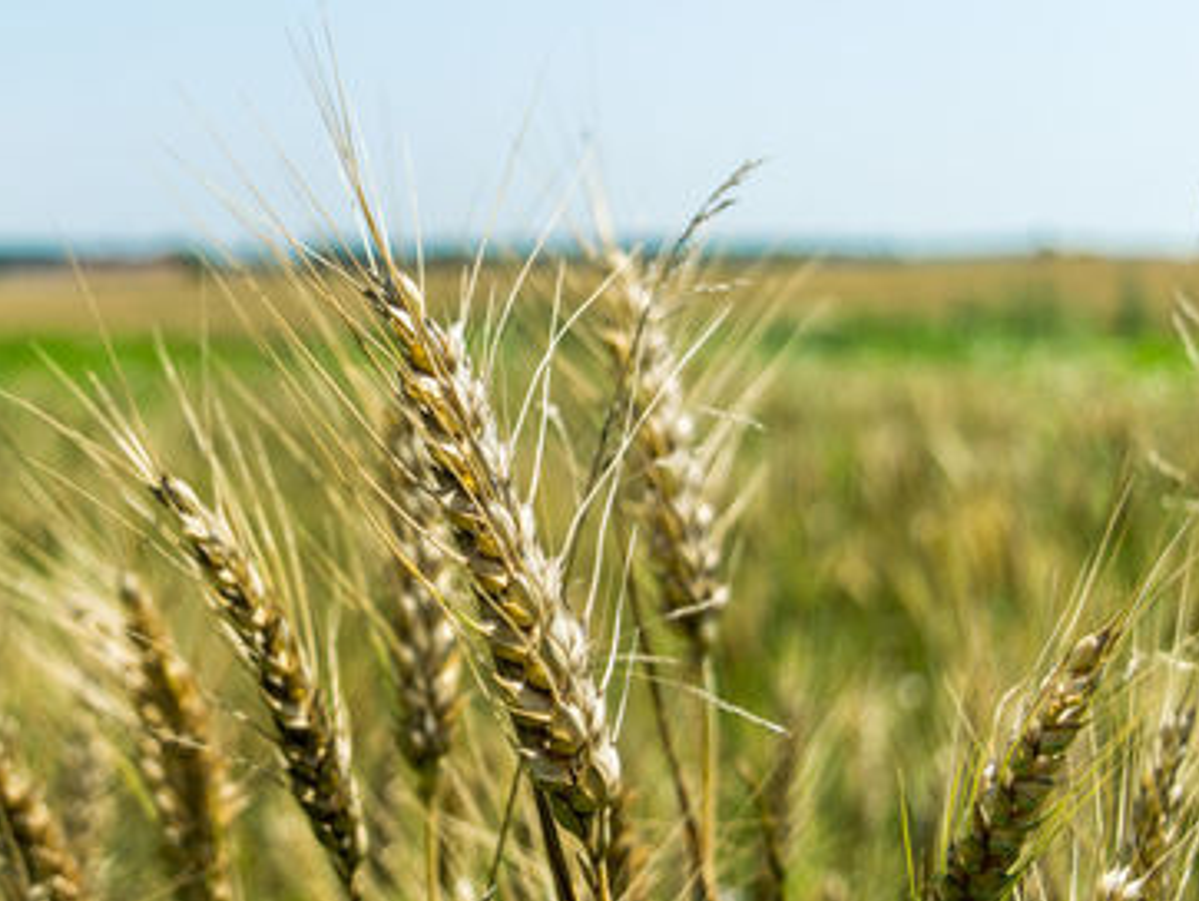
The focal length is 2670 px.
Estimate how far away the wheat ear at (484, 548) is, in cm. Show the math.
Opposite edges: (397, 271), (593, 837)
Real size ≈ 10.1 cm
Size in the image = √((593 − 397)² + (837 − 271)²) = 599 px
Distance from the camera = focal length × real size / size in the image = 2670 × 10.1 / 599 = 45.0 cm
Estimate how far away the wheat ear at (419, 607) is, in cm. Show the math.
Opposite edges: (407, 419), (431, 801)
Real size ≈ 8.3 cm
Size in the image = √((431 − 407)² + (801 − 419)²) = 383 px
Distance from the camera = focal length × real size / size in the image = 2670 × 8.3 / 383 = 57.9 cm
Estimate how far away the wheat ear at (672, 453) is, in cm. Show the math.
Opposite edges: (616, 248), (705, 658)
Real size ≈ 9.1 cm
Size in the image = √((705 − 616)² + (658 − 248)²) = 420 px
Distance from the camera = focal length × real size / size in the image = 2670 × 9.1 / 420 = 57.9 cm
